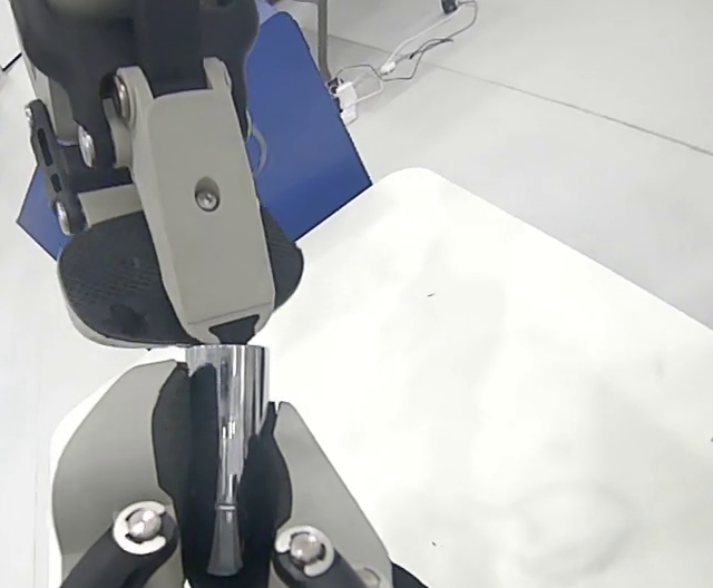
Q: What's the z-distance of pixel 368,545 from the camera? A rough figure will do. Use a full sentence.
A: Looking through the camera, pixel 368,545 is about 9 cm away.
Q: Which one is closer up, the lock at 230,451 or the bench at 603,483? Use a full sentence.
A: Comparing the lock at 230,451 and the bench at 603,483, the smaller distance from the camera belongs to the lock.
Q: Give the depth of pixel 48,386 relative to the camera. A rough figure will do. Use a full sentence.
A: The depth at pixel 48,386 is 196 cm.
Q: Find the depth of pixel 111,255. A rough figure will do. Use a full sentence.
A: The depth at pixel 111,255 is 13 cm.
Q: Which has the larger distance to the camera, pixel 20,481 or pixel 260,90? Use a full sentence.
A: Of the pair pixel 20,481 and pixel 260,90, the one farther out is pixel 20,481.
